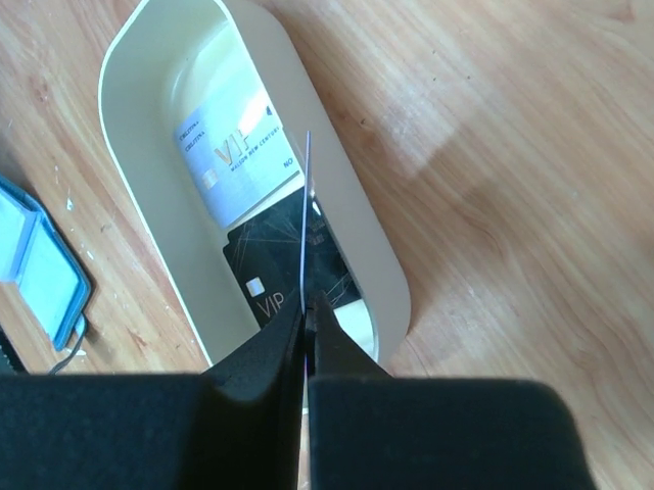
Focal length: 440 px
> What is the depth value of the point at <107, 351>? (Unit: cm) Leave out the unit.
35.5
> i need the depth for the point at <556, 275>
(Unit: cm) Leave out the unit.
16.6
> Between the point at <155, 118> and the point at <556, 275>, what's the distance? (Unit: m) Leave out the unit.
0.218
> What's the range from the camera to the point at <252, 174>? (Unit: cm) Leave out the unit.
23.0
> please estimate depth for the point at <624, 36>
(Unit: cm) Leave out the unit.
13.8
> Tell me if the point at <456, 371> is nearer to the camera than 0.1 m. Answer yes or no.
no
